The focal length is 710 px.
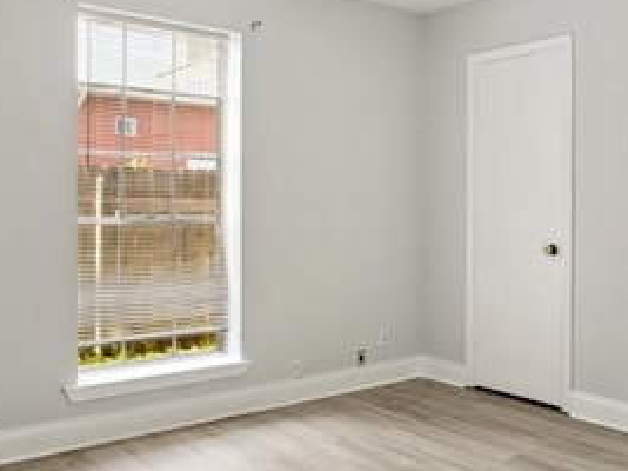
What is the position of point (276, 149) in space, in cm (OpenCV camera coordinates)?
(-24, -55, 456)

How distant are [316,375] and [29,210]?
6.98ft

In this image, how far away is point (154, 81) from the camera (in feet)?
13.6

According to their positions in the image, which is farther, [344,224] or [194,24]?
[344,224]

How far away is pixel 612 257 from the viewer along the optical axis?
4.15 meters

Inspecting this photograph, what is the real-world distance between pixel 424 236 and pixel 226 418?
80.0 inches

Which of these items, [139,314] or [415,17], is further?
[415,17]

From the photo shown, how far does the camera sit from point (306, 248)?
15.6 feet

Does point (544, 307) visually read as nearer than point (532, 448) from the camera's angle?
No

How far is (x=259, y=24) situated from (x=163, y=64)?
679 millimetres

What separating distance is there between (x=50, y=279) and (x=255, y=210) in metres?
1.29

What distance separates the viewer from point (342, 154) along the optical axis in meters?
4.90

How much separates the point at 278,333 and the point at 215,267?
1.96 feet

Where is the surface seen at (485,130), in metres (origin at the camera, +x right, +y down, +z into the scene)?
(1.19, -0.73, 4.88)

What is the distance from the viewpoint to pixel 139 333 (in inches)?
164

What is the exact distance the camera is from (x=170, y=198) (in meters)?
4.24

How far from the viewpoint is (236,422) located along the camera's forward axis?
4.24 meters

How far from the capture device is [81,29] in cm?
387

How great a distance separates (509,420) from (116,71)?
3046 millimetres

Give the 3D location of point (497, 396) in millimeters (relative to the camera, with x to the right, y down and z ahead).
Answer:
(1233, 1074, 4805)

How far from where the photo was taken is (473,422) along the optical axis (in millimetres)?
4234
